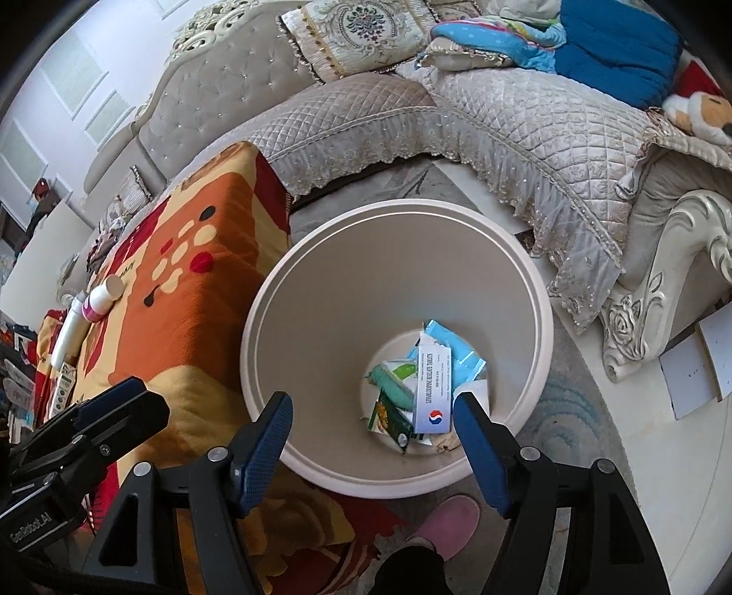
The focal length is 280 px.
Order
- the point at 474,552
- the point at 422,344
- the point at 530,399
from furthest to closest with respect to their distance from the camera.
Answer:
1. the point at 474,552
2. the point at 422,344
3. the point at 530,399

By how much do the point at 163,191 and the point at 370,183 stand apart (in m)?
1.370

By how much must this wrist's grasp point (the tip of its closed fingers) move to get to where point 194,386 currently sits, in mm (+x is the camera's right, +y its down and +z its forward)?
(-129, 8, 46)

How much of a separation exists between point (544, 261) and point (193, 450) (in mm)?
744

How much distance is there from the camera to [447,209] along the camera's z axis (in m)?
0.241

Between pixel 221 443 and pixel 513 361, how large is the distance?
0.269 m

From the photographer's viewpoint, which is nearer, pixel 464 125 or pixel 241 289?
pixel 241 289

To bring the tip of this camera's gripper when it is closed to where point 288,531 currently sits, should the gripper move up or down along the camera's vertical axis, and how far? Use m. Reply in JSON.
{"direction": "down", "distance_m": 0.122}

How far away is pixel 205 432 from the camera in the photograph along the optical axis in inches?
6.42

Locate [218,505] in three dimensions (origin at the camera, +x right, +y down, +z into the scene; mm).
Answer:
(-38, 46, 53)

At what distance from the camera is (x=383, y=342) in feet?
1.549

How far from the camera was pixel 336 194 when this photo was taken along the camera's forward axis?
3.459 feet

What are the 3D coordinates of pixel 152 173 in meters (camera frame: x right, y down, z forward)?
(-1.393, -0.980, 1.218)

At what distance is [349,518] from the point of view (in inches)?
9.23

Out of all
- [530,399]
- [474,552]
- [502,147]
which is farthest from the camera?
[502,147]

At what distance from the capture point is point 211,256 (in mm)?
242

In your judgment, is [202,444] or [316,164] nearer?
[202,444]

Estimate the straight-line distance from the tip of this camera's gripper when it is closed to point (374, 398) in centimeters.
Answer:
31.5

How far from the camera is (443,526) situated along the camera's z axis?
0.405 metres

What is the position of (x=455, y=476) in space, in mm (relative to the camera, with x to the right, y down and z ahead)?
(53, 92, 148)

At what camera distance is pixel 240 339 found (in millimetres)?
252

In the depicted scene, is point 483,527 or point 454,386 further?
point 483,527

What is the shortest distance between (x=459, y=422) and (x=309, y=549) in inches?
8.91

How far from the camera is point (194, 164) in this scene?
3.367 feet

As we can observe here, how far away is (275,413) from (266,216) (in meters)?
0.405

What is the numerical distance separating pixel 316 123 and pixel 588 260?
0.936 meters

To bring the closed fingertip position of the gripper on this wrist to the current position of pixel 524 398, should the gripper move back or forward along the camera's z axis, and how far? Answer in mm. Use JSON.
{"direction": "forward", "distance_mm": 24}
